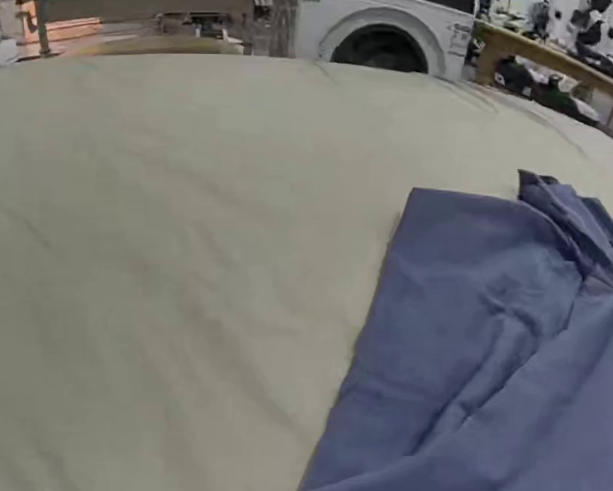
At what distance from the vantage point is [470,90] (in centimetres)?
93.6

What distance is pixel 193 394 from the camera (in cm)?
17.8

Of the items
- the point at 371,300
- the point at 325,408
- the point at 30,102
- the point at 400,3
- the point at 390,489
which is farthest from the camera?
the point at 400,3

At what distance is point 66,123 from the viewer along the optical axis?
1.389 ft

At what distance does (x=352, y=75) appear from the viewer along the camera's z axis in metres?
0.819

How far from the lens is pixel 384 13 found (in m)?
1.237

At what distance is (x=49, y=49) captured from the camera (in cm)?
132.7

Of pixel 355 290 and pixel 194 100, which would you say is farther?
pixel 194 100

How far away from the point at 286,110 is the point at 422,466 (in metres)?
0.462

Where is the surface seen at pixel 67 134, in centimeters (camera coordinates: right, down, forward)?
(-24.4, -13.0, 40.0)

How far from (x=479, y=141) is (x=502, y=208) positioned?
11.52 inches

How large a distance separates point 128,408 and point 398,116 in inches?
21.79

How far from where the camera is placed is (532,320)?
261 mm

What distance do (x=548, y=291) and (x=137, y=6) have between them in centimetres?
139.3

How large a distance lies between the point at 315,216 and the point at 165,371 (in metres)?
0.178

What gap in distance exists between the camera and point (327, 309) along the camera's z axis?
243 mm

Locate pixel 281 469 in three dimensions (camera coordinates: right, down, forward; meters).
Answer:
(-0.007, 0.091, 0.158)

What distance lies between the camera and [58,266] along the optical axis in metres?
0.230

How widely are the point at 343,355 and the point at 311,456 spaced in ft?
0.207

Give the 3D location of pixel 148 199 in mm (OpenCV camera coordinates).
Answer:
(-117, -37, 307)

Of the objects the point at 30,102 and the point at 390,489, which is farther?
the point at 30,102

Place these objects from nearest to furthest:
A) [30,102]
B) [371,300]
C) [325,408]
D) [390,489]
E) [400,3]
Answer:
[390,489], [325,408], [371,300], [30,102], [400,3]

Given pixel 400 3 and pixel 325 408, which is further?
pixel 400 3
